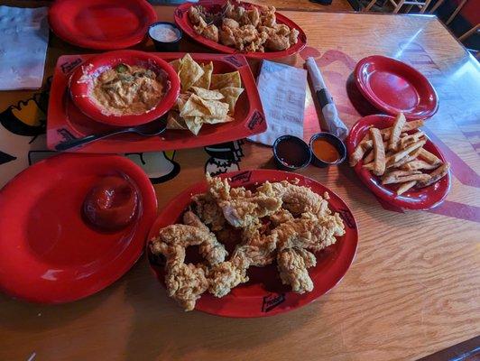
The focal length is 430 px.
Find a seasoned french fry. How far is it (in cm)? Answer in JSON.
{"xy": [407, 178], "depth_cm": 65.1}
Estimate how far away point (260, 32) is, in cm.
79.5
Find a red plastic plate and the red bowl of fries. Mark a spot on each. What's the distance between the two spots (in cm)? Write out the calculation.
Red plastic plate: at (170, 139), depth ~ 62.0 cm
Red bowl of fries: at (399, 161), depth ~ 66.1 cm
Difference in the image plane ~ 34.9 cm
Depth difference = 66.1 - 62.0 = 4.1 cm
Total distance = sqrt(difference in the image plane**2 + depth difference**2) = sqrt(34.9**2 + 4.1**2) = 35.1 cm
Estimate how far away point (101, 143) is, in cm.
58.7
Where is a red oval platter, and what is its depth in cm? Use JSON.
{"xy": [268, 276], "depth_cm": 53.6}
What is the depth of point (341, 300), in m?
0.553
